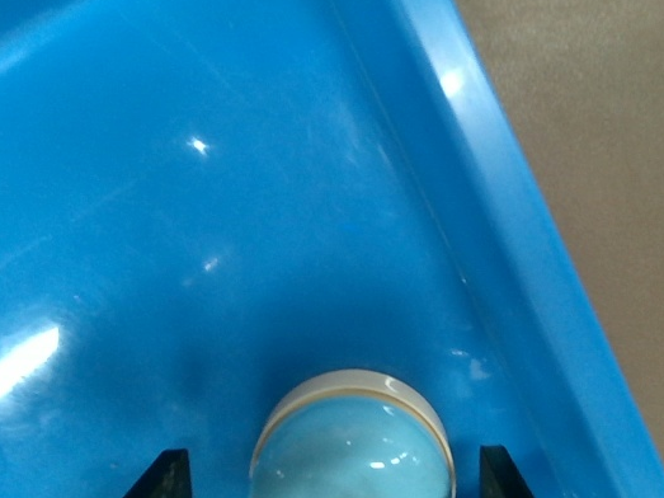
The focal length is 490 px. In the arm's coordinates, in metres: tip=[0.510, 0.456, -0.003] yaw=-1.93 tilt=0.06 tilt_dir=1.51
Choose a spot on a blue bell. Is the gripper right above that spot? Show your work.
Blue bell: at (352, 480)
Where the gripper would land: (335, 456)
Offset right in the image ~ 0.009 m
Offset up in the image ~ 0.013 m, after correcting for the viewing angle (in raw pixels, the point is below the landing spot)
Image right, in the arm's axes = (cos(yaw), sin(yaw)) = (cos(-1.93), sin(-1.93)) = (-0.352, -0.936)
Image up, in the arm's axes = (-sin(yaw), cos(yaw)) = (0.936, -0.352)
Move = offset right * image right + offset up * image up = 0.009 * (-0.352, -0.936) + 0.013 * (0.936, -0.352) = (0.009, -0.013) m
Goal = tip + move = (0.510, 0.456) + (0.009, -0.013) = (0.519, 0.443) m
Length of the move = sqrt(0.009**2 + (-0.013)**2) = 0.016 m
Lined up (within 0.02 m)? 0.016 < 0.02, so yes
